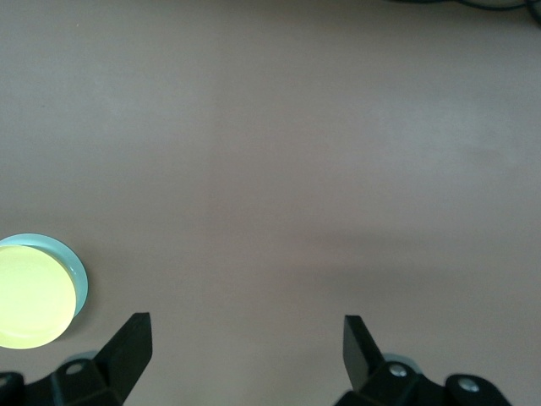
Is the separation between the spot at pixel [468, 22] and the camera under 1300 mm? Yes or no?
Yes.
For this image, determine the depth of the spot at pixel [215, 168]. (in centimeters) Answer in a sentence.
The distance between the lens and the spot at pixel [215, 168] is 57.2 cm.
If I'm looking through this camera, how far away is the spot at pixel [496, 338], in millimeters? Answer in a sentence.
The spot at pixel [496, 338] sits 668 mm from the camera.
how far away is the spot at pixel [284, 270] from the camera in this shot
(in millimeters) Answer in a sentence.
The distance from the camera to the spot at pixel [284, 270] is 610 mm.
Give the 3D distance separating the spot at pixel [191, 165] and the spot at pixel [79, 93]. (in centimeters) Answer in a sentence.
The spot at pixel [191, 165] and the spot at pixel [79, 93] are 21.5 cm apart.
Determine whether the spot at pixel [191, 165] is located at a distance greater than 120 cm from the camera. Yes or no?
No.
